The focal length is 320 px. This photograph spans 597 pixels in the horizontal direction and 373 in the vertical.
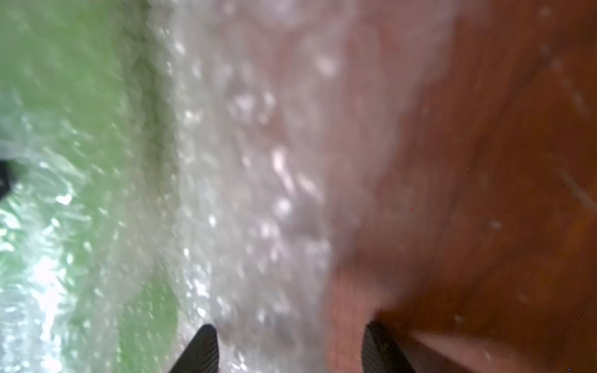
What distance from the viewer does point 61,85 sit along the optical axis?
0.258ft

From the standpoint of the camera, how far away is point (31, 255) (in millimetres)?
105

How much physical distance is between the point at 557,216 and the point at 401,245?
29mm

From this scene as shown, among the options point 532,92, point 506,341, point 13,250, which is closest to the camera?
point 532,92

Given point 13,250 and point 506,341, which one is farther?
point 13,250

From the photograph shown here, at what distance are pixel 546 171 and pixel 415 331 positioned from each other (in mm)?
49

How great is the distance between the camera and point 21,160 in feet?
0.29

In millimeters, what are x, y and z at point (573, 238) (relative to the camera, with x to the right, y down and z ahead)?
(44, 8, 52)

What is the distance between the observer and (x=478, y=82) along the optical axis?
1.95 inches

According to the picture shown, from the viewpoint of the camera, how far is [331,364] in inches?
4.42

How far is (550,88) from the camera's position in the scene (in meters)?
0.04

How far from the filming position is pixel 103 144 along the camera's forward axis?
0.10 m

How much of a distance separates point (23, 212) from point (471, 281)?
0.410 ft

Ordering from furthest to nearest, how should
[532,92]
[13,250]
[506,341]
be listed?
1. [13,250]
2. [506,341]
3. [532,92]

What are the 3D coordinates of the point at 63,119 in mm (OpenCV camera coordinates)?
(-64, -17, 84)

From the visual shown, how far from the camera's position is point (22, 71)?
0.238 feet

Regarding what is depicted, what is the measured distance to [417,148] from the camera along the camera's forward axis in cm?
6.0

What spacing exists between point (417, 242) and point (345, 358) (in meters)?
0.06

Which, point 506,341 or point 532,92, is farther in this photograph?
point 506,341

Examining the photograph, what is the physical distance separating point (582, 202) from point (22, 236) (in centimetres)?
14.3

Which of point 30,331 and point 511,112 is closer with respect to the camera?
point 511,112

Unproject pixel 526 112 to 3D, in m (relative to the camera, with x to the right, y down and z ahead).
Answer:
(0.034, -0.011, 0.048)

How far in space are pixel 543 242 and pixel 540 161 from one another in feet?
0.05
